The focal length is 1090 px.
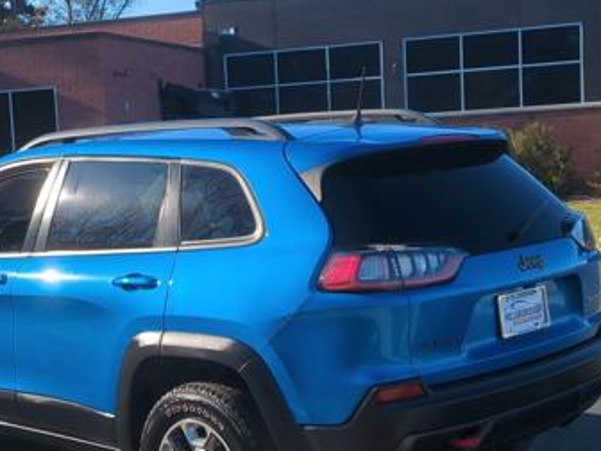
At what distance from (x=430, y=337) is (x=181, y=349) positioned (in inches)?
39.1

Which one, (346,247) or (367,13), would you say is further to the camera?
(367,13)

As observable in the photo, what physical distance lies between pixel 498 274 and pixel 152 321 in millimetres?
1401

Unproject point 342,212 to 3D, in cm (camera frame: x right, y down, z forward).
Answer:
(16, -5, 422)

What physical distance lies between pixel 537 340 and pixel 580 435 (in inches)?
83.7

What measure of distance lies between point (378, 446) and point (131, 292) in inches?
50.0

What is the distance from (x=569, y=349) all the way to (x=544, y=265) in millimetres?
385

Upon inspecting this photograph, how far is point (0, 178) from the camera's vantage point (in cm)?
556

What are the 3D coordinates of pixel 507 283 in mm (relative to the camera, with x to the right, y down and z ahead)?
(811, 231, 4357)

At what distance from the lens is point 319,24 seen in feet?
108

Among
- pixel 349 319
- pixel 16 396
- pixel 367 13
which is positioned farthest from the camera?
pixel 367 13

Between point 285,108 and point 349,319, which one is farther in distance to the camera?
point 285,108

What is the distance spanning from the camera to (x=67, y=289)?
15.9 feet

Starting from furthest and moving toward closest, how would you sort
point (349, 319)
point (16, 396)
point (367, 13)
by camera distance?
point (367, 13), point (16, 396), point (349, 319)

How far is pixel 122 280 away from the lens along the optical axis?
462cm

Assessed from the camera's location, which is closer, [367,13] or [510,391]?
[510,391]

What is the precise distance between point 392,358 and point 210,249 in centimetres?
90

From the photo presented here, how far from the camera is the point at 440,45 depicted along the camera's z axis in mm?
32105

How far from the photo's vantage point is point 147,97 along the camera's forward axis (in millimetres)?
28719

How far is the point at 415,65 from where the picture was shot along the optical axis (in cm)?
3228

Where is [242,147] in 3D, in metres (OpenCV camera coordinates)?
(-0.24, -0.32, 4.57)

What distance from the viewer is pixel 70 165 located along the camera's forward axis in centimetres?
520

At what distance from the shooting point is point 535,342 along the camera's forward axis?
4516 millimetres
